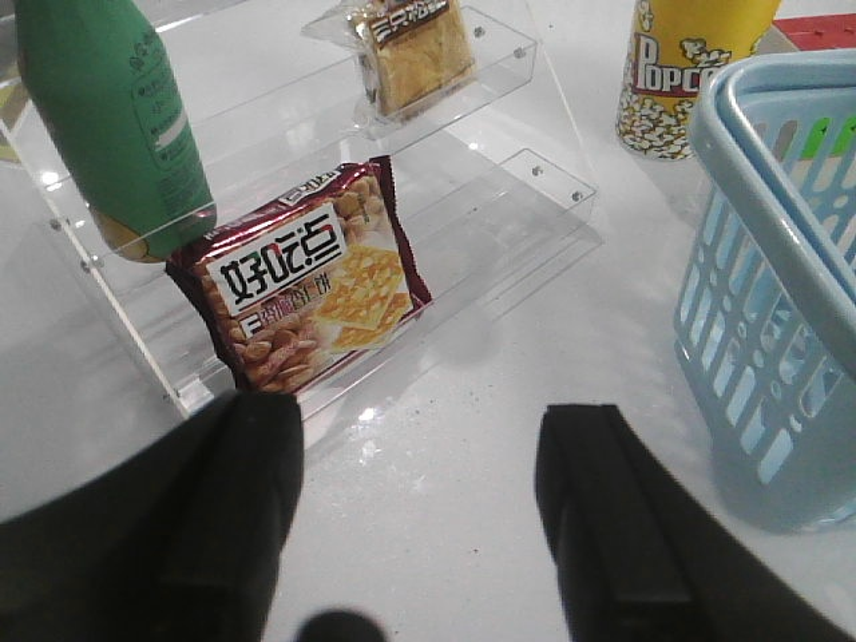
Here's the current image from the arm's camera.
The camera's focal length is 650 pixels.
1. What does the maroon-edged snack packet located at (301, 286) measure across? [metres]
0.134 m
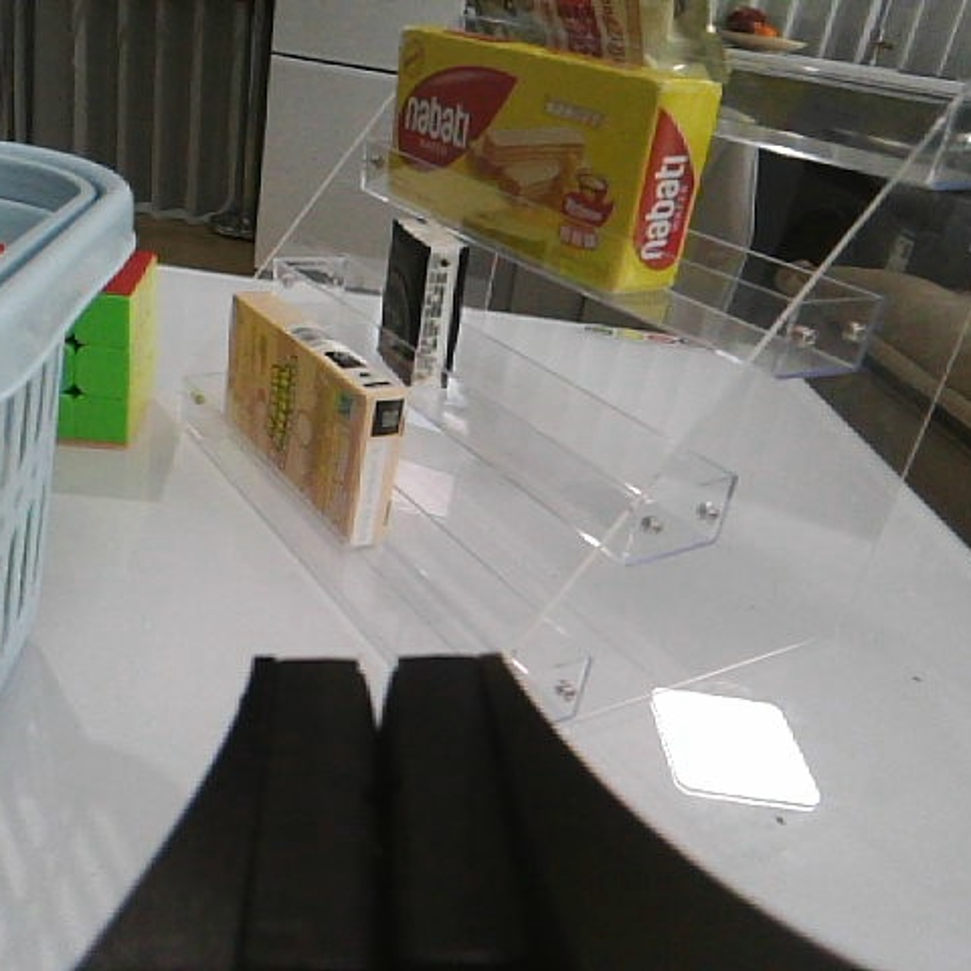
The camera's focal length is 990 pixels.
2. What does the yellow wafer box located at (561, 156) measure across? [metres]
0.091 m
